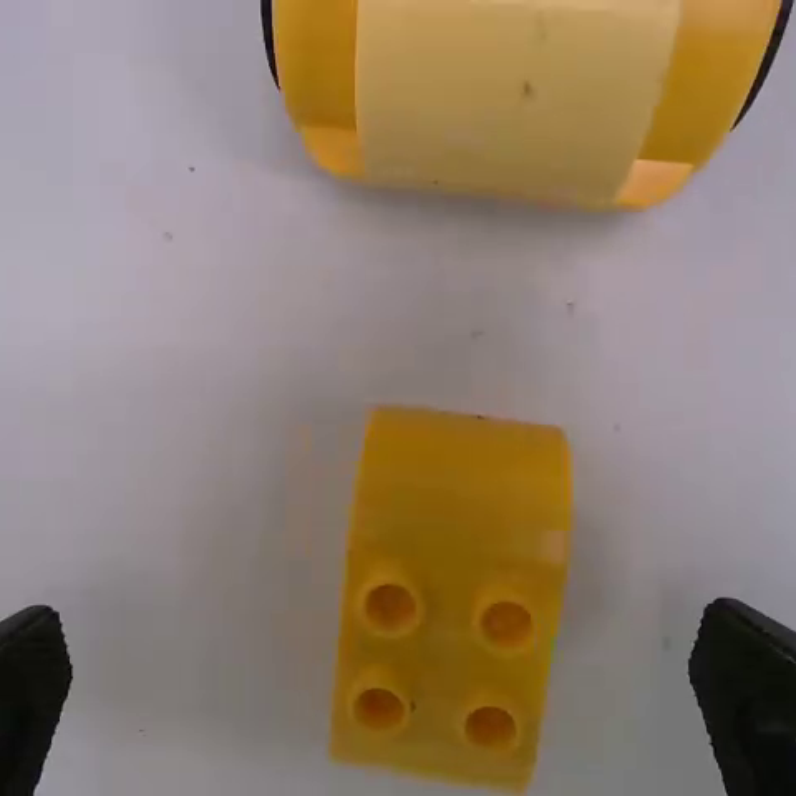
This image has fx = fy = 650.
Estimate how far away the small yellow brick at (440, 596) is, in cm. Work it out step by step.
Actual size ≈ 3.0 cm
Edges: (343, 583), (559, 612)
Size in the image = √((559 − 343)² + (612 − 583)²) = 218 px
Depth = focal length × actual size ÷ size in the image = 650 × 3.0 ÷ 218 = 8.9 cm
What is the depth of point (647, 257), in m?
0.102
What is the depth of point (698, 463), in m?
0.106
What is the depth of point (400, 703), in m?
0.095
